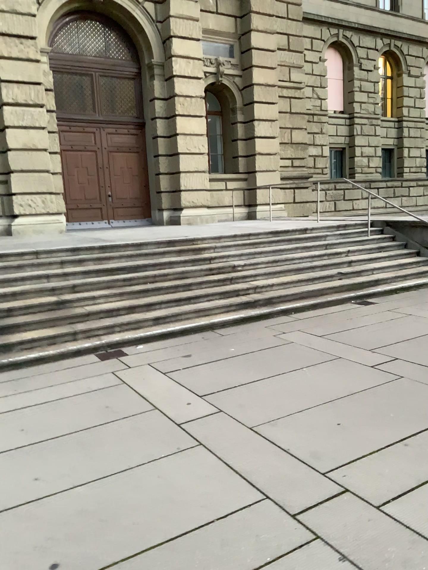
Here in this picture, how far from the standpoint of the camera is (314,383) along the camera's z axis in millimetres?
4273

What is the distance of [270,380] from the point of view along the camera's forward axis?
14.4ft

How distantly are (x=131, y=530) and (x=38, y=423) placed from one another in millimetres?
1656

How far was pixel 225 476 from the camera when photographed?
9.28ft

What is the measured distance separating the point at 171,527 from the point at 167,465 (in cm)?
60

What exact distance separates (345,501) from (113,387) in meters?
2.52

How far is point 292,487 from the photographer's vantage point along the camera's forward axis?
2.68 metres

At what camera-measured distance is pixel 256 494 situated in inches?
104

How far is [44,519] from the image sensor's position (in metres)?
2.54

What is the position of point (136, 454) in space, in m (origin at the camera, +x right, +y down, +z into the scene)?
(-0.51, 1.17, 3.15)

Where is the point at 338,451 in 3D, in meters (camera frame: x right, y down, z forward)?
(0.81, 1.12, 3.05)

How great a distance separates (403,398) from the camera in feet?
12.6

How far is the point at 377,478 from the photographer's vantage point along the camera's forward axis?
8.95 ft

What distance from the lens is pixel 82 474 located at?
9.66ft

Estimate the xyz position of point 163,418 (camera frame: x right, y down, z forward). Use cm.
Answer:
(-39, 109, 369)
